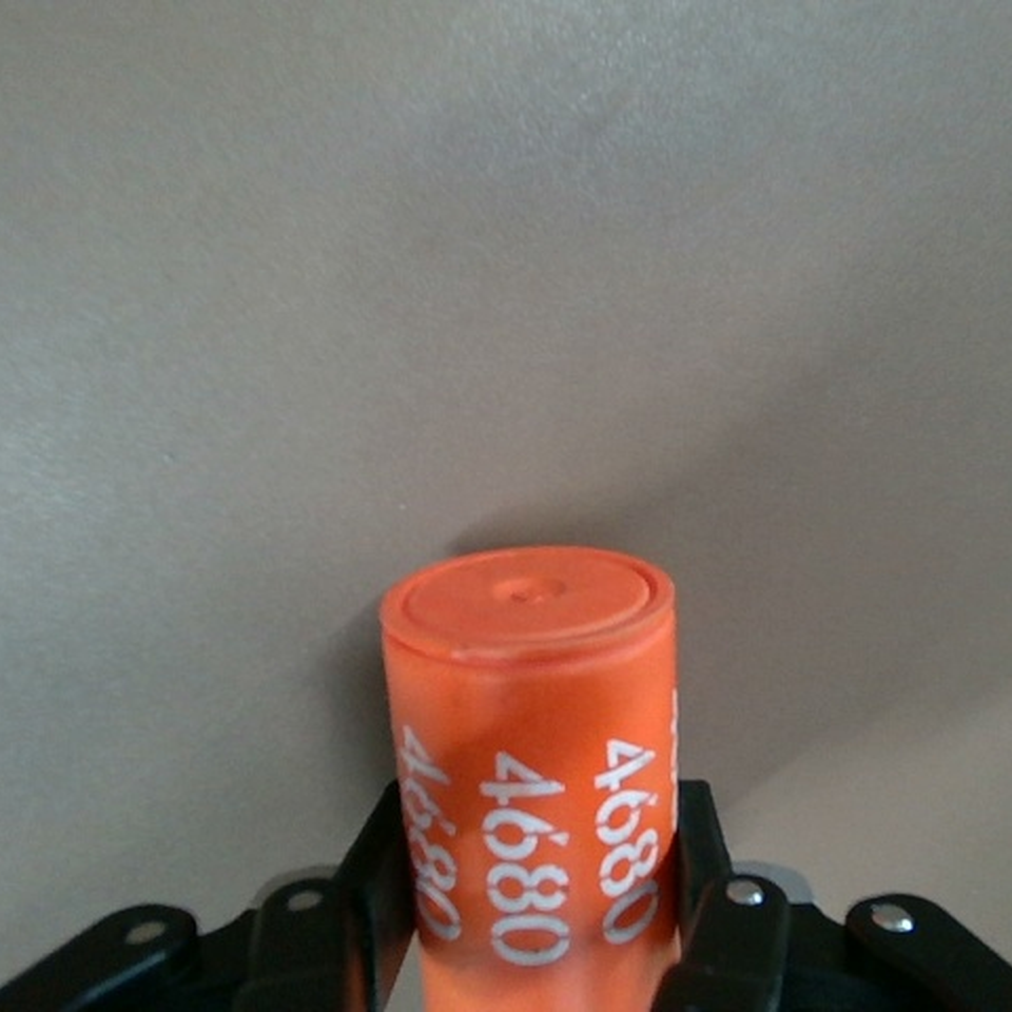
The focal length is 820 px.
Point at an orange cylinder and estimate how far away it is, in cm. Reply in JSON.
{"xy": [526, 654], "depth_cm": 11.1}
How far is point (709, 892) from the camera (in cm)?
11.5
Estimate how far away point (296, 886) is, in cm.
11.6
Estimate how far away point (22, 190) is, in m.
0.12
